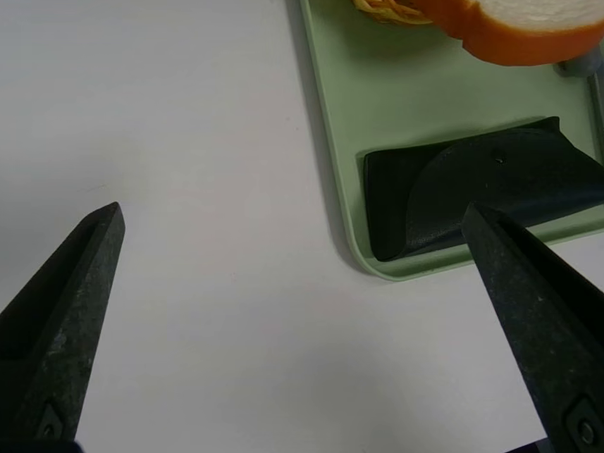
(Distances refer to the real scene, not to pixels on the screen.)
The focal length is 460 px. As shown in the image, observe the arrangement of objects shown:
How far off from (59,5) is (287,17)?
144 mm

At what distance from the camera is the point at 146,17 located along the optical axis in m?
0.277

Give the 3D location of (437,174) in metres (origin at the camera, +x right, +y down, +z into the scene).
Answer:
(0.083, -0.032, 0.294)

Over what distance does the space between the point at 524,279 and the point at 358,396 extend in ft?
0.762

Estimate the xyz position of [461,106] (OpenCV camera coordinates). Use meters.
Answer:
(0.114, -0.086, 0.341)

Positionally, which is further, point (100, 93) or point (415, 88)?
point (415, 88)

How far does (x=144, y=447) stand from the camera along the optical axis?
0.262 metres

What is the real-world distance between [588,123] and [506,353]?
189mm

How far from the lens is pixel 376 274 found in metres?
0.299

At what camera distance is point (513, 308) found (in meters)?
0.103

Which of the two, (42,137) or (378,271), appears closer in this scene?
(42,137)

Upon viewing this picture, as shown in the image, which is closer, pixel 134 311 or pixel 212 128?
pixel 134 311

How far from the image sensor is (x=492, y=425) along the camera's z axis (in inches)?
13.31

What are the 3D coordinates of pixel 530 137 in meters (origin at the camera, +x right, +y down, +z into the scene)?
(0.151, -0.060, 0.319)

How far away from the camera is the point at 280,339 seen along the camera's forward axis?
11.51 inches

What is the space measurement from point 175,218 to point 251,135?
7.3cm

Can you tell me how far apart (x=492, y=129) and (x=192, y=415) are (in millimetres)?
288

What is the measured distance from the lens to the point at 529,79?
0.361 meters

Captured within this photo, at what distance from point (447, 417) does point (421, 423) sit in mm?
20

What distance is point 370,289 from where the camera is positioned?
1.029 ft

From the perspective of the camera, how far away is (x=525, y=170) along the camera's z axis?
0.310 metres
